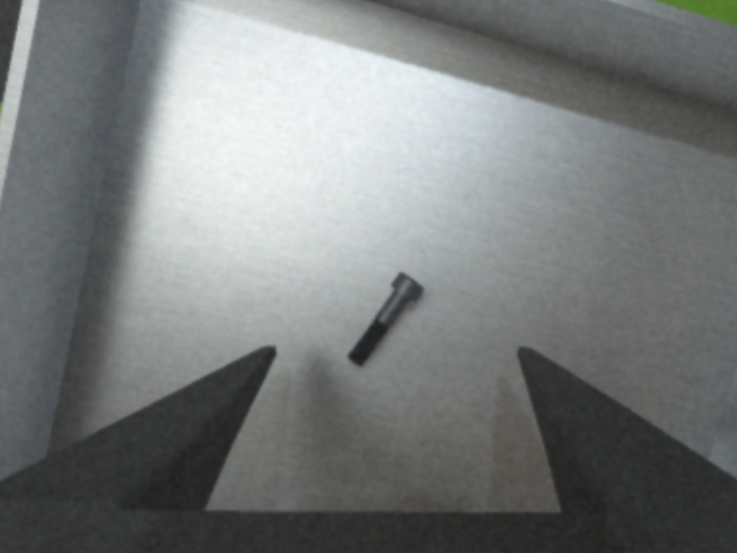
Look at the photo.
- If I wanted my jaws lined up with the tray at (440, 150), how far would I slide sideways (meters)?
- For the tray at (440, 150): 0.016 m right.
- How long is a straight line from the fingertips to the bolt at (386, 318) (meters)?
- Looks like 0.023 m.
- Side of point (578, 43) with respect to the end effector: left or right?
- It's right for point (578, 43).
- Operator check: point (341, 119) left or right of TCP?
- From what I can see, left.
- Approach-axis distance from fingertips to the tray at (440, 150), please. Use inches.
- I'd say 2.1 in.
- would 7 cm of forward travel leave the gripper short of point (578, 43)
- Nope.
